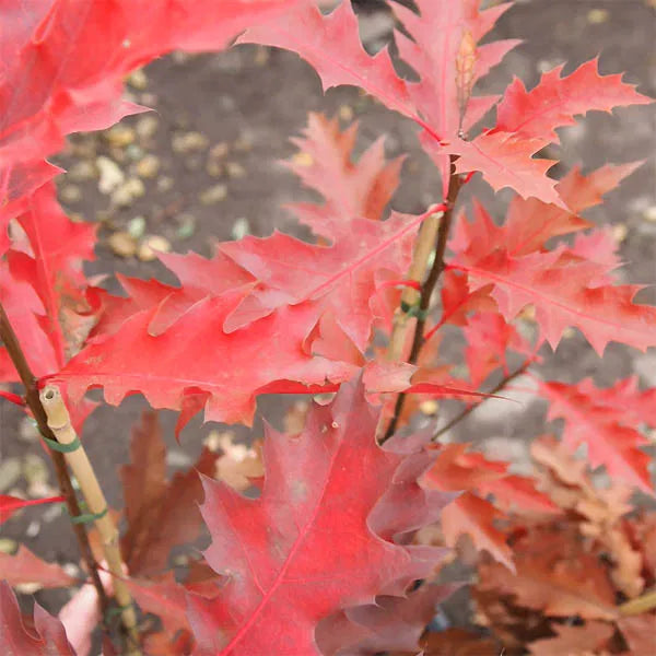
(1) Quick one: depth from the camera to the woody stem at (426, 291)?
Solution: 59.9 centimeters.
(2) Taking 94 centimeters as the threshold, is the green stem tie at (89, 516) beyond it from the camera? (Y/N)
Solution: N.
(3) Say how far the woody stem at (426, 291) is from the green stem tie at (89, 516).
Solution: 22.6 centimeters.
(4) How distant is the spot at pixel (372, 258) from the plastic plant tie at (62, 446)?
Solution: 18.4 centimeters.
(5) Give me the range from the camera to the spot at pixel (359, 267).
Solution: 55.6 centimeters.
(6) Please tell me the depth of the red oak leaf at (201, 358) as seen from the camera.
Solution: 50.4 centimeters.
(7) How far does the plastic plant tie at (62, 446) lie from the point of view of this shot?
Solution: 54.9 centimeters.
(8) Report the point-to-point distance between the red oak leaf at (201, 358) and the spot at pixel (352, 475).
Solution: 8.9 centimeters.
